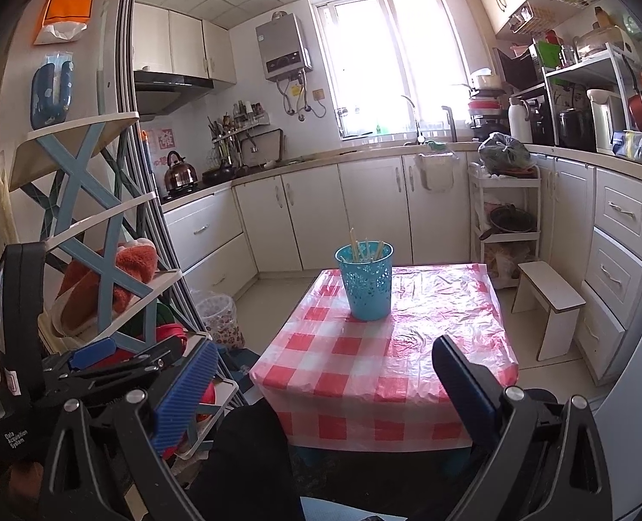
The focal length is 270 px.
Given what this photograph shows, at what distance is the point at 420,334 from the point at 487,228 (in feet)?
3.108

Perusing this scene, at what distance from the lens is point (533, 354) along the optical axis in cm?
76.5

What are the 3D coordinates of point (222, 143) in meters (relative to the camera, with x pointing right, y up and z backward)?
(-0.842, 1.005, -1.985)

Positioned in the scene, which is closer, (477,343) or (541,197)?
(477,343)

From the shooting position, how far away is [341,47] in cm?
160.3

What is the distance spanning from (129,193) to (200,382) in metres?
0.566

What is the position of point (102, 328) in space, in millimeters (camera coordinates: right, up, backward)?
(-339, -103, -295)

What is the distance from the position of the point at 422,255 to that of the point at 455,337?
3.694 ft

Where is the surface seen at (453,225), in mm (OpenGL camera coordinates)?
(769, 205, -1396)

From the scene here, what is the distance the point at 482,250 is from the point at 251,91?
83.26 inches

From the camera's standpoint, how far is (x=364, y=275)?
1.817 feet

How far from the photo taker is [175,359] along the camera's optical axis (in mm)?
165

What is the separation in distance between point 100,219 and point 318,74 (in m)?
2.002

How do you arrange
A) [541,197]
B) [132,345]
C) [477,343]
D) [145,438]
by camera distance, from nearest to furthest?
[145,438]
[132,345]
[477,343]
[541,197]

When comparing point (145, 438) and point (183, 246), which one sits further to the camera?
point (183, 246)

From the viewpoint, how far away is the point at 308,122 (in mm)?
1892

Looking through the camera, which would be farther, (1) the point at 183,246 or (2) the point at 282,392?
(1) the point at 183,246

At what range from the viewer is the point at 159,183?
5.462 ft

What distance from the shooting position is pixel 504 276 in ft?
3.752

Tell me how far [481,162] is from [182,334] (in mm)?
1426

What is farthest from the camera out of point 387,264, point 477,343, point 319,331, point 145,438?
point 319,331

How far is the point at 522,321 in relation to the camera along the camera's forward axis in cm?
95.0

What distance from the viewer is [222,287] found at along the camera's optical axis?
1.591 meters
